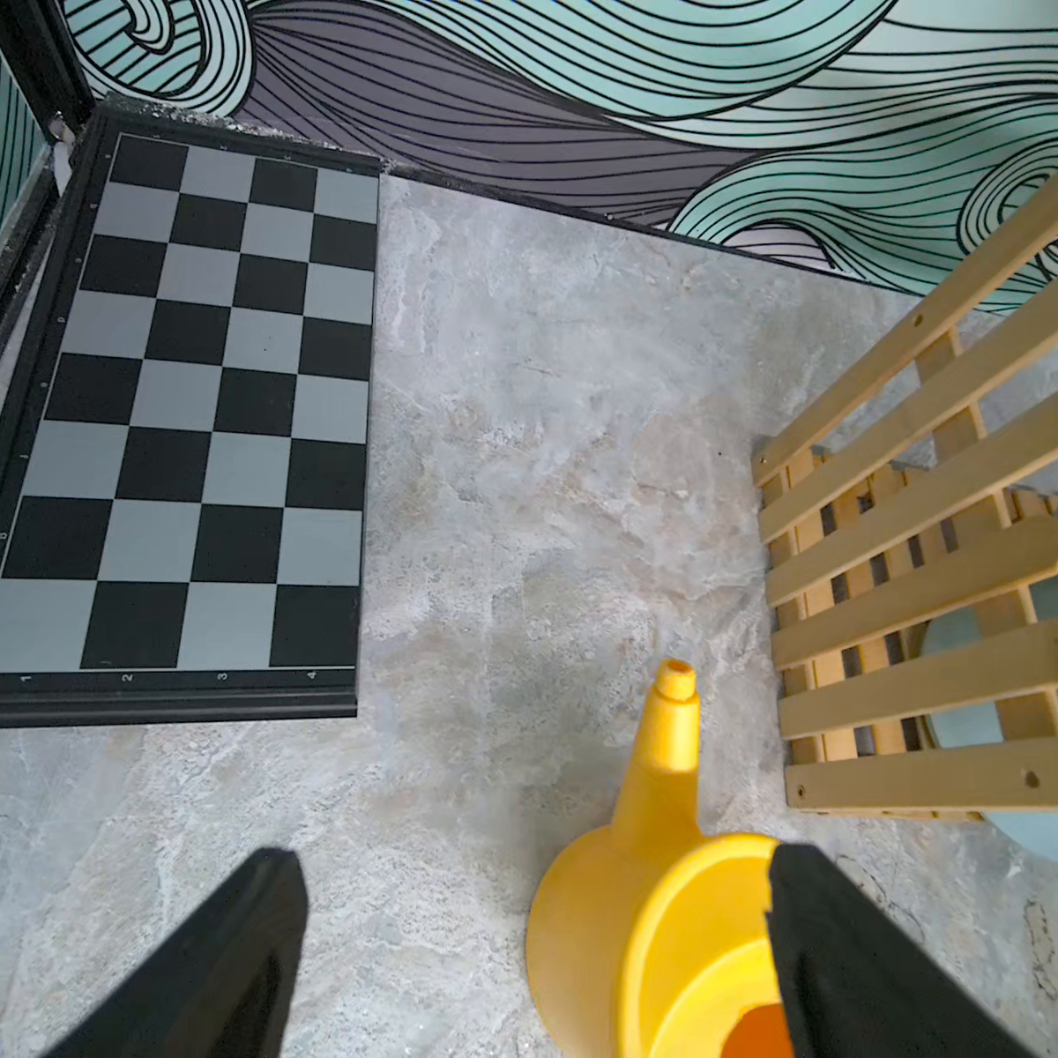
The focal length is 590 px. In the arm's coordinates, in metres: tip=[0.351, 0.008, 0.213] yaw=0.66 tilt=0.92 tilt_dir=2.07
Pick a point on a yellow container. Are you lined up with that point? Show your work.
Yellow container: pixel (648, 931)
Where the gripper would land if lowered vertically: (441, 848)
Gap right in the picture ≈ 0.060 m
Gap up in the picture ≈ -0.021 m
Picture right, in the arm's axes = (cos(yaw), sin(yaw)) = (cos(0.66), sin(0.66)) = (0.790, 0.613)
Picture up, in the arm's axes = (-sin(yaw), cos(yaw)) = (-0.613, 0.790)
Move = gap right × picture right + gap up × picture up = 0.060 × (0.790, 0.613) + (-0.021) × (-0.613, 0.790) = (0.060, 0.020) m
Goal = tip + move = (0.351, 0.008) + (0.060, 0.020) = (0.411, 0.028) m
Length of the move = √(0.060² + 0.020²) = 0.063 m
Lined up (within 0.02 m)? 0.063 ≥ 0.02, so no
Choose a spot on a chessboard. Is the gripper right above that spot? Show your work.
Chessboard: pixel (154, 592)
Where the gripper would land if lowered vertically: (441, 848)
Gap right in the picture ≈ -0.132 m
Gap up in the picture ≈ 0.095 m
Picture right, in the arm's axes = (cos(yaw), sin(yaw)) = (cos(0.66), sin(0.66)) = (0.790, 0.613)
Picture up, in the arm's axes = (-sin(yaw), cos(yaw)) = (-0.613, 0.790)
Move = gap right × picture right + gap up × picture up = -0.132 × (0.790, 0.613) + 0.095 × (-0.613, 0.790) = (-0.163, -0.006) m
Goal = tip + move = (0.351, 0.008) + (-0.163, -0.006) = (0.188, 0.002) m
Length of the move = √((-0.163)² + (-0.006)²) = 0.163 m
Lined up (within 0.02 m)? 0.163 ≥ 0.02, so no
